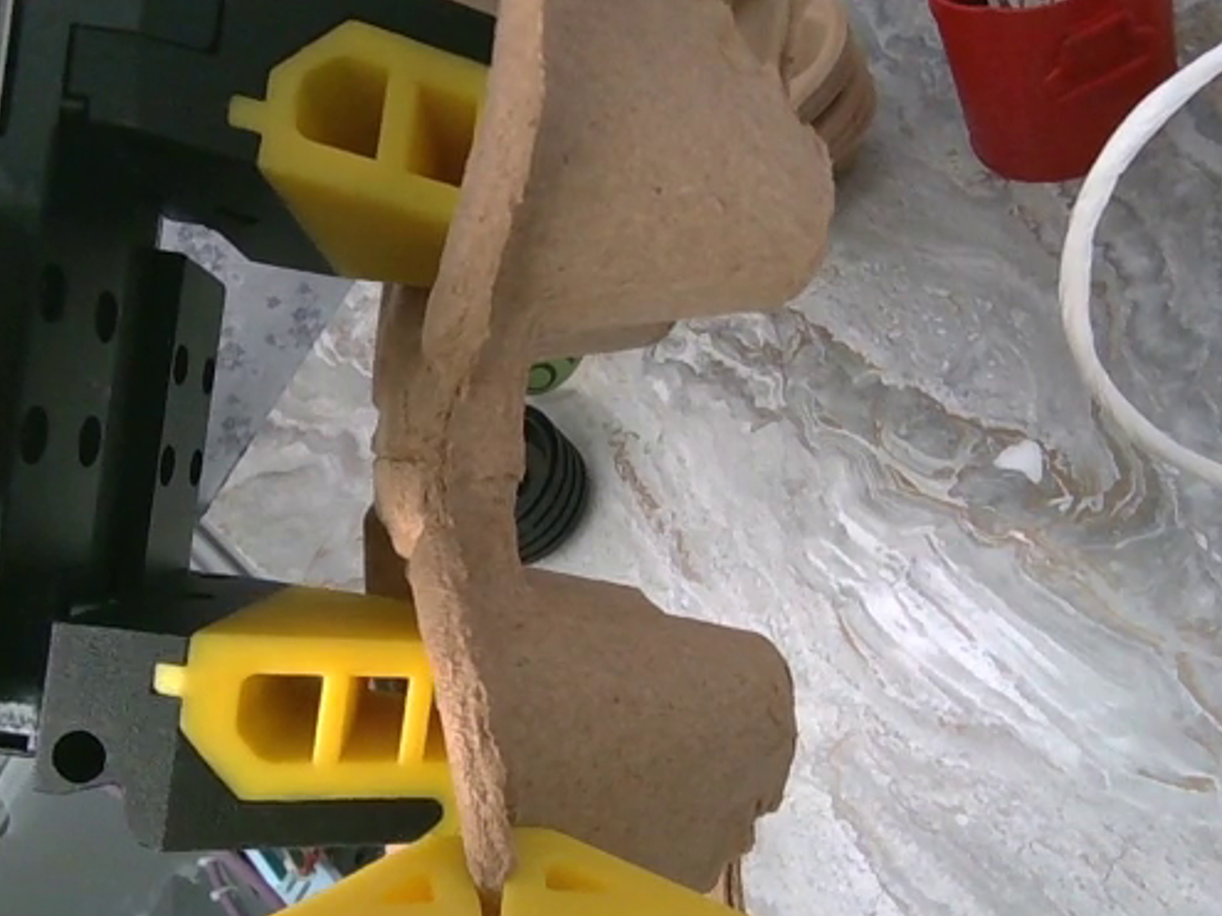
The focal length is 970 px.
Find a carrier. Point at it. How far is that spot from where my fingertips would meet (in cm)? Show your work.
Where the fingertips would meet: pixel (488, 884), depth: about 9.3 cm
Carrier: pixel (546, 482), depth: about 54.8 cm
Ahead = object depth - fingertip depth = 54.8 - 9.3 = 45.5 cm
Right of the fingertips: about 3.8 cm
Down from the fingertips: about -5.6 cm
Distance = sqrt(ahead^2 + right^2 + down^2) = sqrt(45.5^2 + 3.8^2 + (-5.6)^2) = 46.0 cm
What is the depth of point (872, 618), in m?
0.457
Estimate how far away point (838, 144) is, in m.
0.492
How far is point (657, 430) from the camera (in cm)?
56.8
